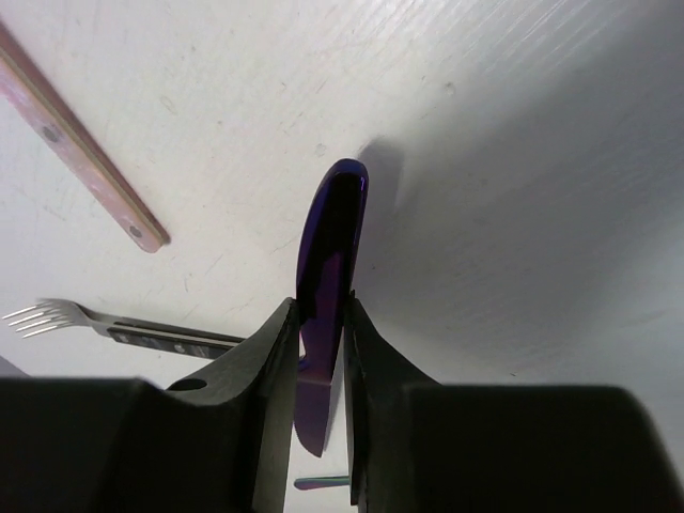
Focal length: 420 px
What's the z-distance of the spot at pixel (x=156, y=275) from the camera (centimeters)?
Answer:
Its depth is about 20.6 cm.
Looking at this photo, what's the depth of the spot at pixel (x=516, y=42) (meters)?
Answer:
Around 0.086 m.
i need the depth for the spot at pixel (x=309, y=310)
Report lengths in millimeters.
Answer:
It's roughly 141 mm from the lens.
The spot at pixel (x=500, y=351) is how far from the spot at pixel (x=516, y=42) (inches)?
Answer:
3.9 in
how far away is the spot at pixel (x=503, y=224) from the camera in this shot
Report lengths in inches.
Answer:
About 4.5 in.
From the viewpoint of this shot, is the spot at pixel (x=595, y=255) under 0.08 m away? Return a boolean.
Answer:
False
